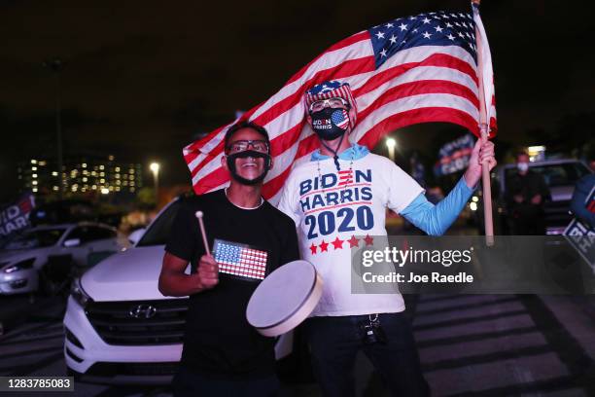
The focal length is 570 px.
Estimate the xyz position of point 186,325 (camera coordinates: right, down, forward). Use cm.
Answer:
(-54, 61, 276)

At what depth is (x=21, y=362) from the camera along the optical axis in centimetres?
659

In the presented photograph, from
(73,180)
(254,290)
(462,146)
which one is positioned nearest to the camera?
(254,290)

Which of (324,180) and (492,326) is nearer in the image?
(324,180)

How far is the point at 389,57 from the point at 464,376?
115 inches

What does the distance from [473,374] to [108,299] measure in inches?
131

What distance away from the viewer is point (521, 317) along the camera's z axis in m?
7.46

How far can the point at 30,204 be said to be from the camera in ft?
41.5

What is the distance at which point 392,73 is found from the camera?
441 cm

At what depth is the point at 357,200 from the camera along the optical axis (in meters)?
2.95

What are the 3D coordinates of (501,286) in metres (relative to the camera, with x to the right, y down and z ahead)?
(3.43, 1.48, 9.60)

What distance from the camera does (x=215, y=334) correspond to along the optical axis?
2605mm

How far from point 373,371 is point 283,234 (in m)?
3.23

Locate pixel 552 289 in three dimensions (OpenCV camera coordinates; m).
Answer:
(4.17, 1.49, 9.33)

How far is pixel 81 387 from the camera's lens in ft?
17.8

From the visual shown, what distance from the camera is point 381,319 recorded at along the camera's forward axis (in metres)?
2.83

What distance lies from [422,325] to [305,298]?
17.8ft

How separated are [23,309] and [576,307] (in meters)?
9.48

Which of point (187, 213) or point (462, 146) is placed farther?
point (462, 146)

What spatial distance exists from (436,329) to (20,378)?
474 centimetres

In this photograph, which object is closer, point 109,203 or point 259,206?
point 259,206

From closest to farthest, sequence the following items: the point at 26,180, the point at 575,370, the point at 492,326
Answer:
the point at 575,370 < the point at 492,326 < the point at 26,180

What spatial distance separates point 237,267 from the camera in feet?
8.71
